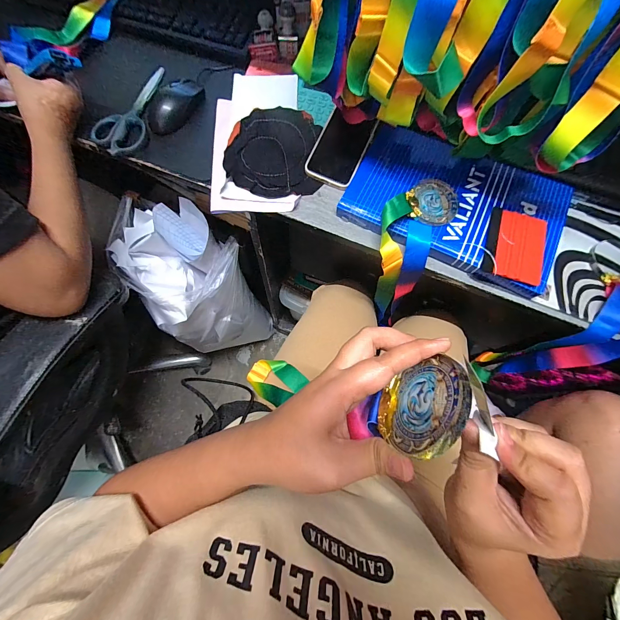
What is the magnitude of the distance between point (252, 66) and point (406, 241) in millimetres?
419

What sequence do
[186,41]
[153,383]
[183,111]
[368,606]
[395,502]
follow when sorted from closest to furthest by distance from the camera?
[368,606]
[395,502]
[183,111]
[186,41]
[153,383]

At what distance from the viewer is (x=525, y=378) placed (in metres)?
0.753

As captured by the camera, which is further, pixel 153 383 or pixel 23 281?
pixel 153 383

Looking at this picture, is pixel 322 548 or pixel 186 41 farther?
pixel 186 41

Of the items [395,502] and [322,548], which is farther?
[395,502]

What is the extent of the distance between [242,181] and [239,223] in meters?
0.147

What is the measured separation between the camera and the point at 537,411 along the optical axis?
0.621m

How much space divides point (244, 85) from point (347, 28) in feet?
0.787

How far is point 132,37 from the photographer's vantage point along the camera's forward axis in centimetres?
55.5

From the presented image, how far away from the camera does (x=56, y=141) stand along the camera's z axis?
0.427m

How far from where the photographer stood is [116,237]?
59.7 centimetres

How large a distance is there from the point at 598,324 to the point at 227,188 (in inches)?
20.91

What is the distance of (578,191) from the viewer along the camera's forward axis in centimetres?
46.1

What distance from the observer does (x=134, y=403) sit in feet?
3.079

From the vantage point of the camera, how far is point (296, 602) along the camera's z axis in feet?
0.606

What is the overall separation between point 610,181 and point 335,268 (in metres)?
0.481

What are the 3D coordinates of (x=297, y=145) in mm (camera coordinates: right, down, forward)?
(-18, -252, 466)

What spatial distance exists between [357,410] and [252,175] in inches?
14.46

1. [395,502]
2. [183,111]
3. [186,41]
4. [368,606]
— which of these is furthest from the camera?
[186,41]

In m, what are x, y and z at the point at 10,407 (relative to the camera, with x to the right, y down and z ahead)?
(-0.354, 0.115, 0.358)

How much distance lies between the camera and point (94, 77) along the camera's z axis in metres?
0.527

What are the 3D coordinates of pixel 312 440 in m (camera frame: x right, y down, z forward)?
(0.002, 0.081, 0.188)
